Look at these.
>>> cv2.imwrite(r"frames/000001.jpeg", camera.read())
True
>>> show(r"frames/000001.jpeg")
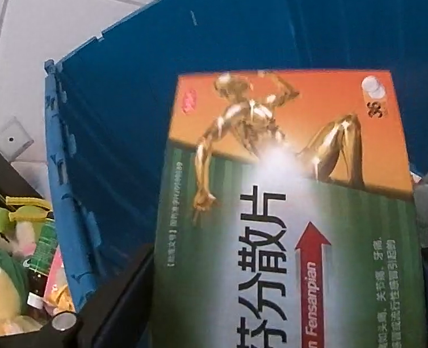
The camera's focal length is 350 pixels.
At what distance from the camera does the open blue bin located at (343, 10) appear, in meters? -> roughly 0.407 meters
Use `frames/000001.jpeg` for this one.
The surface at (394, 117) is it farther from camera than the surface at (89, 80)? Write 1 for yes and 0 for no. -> 0
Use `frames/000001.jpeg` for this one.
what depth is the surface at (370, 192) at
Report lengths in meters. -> roughly 0.100 meters
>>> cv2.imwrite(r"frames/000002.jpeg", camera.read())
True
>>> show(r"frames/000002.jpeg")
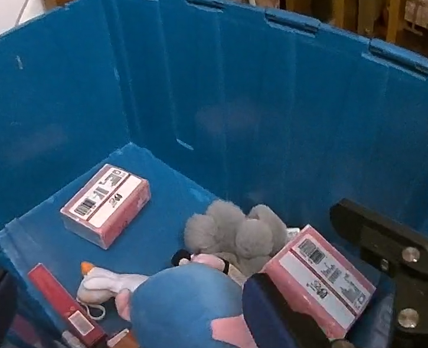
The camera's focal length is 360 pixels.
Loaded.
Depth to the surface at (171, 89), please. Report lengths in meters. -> roughly 0.518 meters
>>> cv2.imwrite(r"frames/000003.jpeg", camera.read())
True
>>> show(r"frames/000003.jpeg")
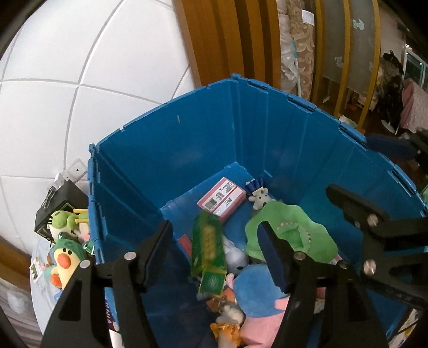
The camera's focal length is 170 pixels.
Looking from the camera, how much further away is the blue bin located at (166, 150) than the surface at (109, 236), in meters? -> roughly 0.241 meters
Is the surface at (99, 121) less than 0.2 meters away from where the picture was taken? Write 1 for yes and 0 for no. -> 0
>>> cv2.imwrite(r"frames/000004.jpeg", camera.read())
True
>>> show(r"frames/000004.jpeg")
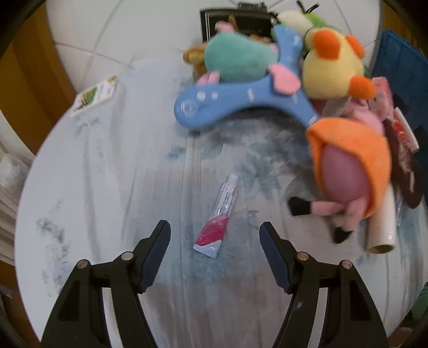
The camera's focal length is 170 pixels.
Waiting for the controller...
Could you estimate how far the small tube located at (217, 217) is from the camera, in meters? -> roughly 0.171 meters
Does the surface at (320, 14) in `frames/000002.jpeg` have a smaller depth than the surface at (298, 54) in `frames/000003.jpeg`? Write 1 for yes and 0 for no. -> 0
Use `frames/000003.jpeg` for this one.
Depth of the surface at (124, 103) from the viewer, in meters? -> roughly 0.533 meters
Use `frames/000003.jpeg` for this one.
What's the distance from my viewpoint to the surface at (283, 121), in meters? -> roughly 0.304 meters
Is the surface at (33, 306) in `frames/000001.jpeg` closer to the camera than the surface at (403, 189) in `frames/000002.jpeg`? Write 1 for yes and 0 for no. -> 0
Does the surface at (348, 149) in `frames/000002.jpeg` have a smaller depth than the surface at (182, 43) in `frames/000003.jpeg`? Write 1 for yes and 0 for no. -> 1
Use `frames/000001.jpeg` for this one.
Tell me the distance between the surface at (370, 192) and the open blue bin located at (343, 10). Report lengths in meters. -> roughly 0.398 meters
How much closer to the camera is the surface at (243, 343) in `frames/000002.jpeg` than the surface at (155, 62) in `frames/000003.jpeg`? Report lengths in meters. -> 0.228 meters
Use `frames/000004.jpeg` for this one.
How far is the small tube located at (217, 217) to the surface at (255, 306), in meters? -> roughly 0.103 meters
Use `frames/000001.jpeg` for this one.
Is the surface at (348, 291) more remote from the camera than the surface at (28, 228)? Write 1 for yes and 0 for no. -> 0
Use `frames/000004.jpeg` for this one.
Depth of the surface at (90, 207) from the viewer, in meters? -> roughly 0.187 meters
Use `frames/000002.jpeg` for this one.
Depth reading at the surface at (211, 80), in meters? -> roughly 0.457 meters
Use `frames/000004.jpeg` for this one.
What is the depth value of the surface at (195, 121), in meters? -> roughly 0.193 meters
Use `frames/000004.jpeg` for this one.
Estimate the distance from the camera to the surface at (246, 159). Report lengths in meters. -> roughly 0.211 meters
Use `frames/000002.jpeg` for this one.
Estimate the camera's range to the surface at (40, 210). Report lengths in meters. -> roughly 0.561 meters
